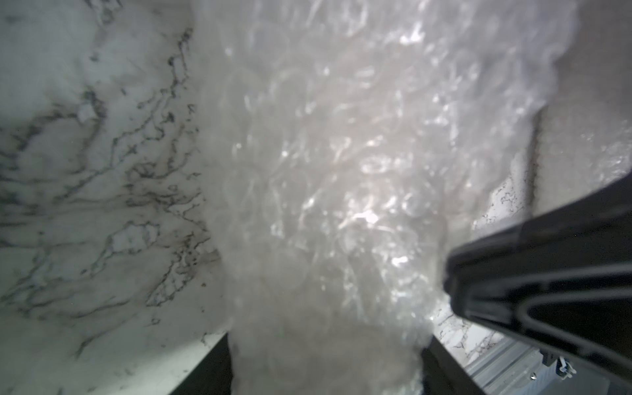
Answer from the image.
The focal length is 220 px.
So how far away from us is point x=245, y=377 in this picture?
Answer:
roughly 6.9 cm
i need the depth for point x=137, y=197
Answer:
roughly 8.1 cm
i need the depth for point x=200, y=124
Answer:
roughly 8.4 cm
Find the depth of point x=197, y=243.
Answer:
roughly 9.2 cm
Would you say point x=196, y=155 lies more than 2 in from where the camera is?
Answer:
yes
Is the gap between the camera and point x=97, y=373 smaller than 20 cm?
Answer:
yes
